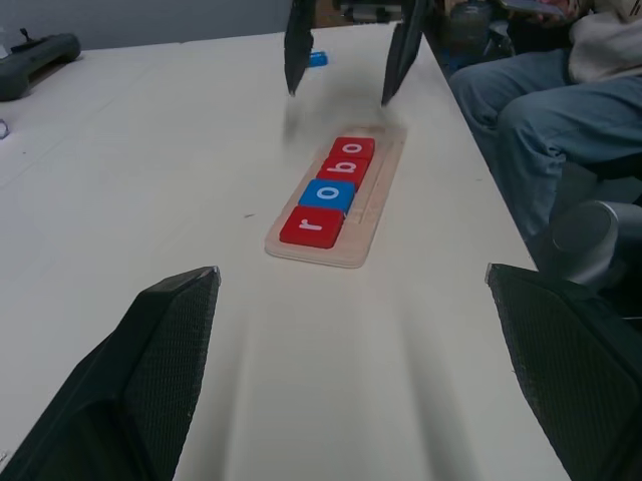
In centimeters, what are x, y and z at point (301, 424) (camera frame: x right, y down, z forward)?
(-0.8, 6.8, 14.7)

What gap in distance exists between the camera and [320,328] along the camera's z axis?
0.592ft

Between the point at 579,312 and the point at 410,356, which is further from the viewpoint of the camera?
the point at 410,356

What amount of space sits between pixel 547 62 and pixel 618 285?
817 millimetres

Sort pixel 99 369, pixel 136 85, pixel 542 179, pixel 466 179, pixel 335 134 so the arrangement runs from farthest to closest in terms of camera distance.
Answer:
pixel 542 179 → pixel 136 85 → pixel 335 134 → pixel 466 179 → pixel 99 369

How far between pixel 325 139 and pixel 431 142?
0.09 meters

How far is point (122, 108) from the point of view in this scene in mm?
433

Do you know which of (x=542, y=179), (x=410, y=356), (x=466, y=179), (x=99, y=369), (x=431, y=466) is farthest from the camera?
(x=542, y=179)

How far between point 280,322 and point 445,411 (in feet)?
0.26

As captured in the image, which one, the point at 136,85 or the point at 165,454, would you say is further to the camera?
the point at 136,85

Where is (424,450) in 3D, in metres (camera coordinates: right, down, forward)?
(0.036, 0.073, 0.137)

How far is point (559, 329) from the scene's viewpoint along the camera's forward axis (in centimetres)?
7.4

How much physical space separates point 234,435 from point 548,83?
1.10 metres

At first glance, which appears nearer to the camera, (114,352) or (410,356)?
(114,352)

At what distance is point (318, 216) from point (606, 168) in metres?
0.96

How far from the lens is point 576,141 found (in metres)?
0.89

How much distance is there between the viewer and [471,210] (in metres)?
0.24

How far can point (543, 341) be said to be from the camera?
0.08 meters

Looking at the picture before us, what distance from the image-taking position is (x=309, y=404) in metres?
0.15

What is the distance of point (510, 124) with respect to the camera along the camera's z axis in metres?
0.90

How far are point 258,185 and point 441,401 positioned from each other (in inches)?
7.46

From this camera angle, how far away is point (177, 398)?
0.07 m

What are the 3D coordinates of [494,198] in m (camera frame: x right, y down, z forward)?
(0.110, -0.028, 0.252)
